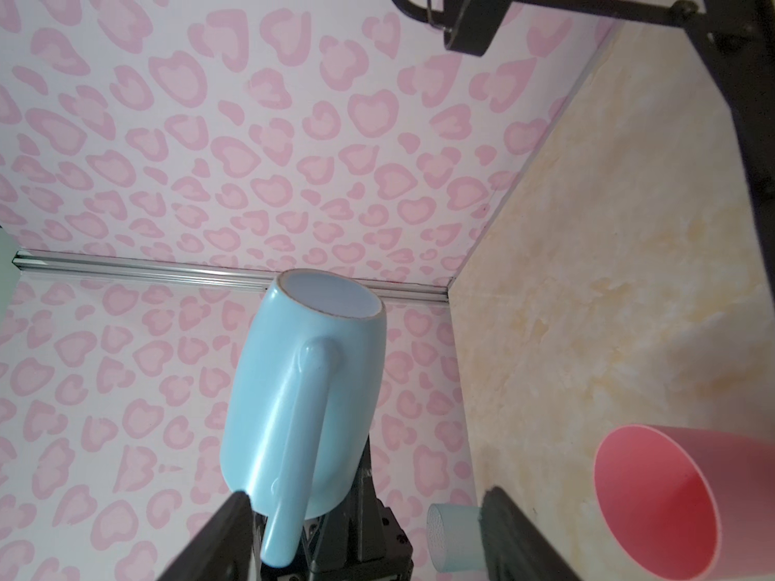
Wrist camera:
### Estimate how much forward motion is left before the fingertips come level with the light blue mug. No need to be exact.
Still 2 inches.

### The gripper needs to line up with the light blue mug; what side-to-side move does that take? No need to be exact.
It comes to 1 inch to the left.

